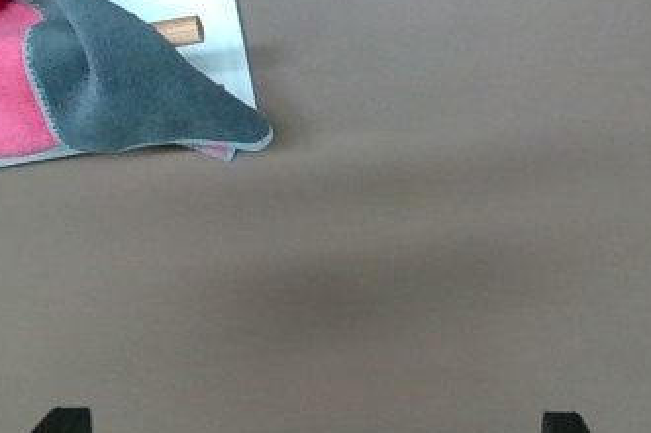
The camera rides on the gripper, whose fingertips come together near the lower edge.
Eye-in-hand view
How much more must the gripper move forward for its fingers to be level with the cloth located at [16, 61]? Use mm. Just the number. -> 221
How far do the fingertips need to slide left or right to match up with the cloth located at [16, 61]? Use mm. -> left 166
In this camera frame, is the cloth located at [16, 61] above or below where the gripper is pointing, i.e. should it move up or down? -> up
